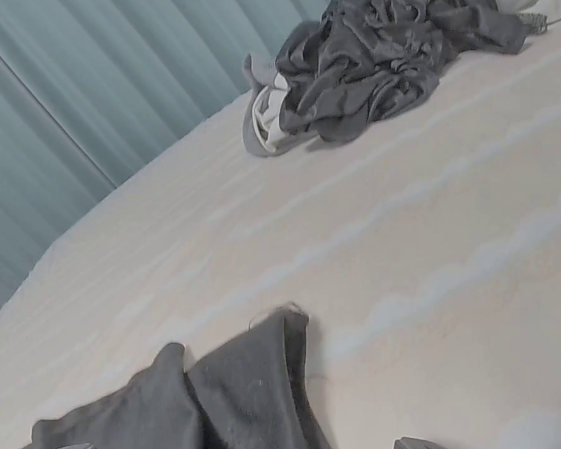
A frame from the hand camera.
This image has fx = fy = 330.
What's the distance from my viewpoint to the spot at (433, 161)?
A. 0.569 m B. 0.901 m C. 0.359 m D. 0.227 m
D.
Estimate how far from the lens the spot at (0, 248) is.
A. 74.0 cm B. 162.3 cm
B.
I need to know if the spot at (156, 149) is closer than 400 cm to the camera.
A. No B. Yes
B.
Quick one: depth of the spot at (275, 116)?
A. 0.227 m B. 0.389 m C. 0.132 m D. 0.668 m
B.
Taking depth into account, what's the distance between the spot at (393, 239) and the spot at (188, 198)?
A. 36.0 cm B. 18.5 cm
A.
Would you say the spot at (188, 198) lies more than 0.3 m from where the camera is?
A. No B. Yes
B.
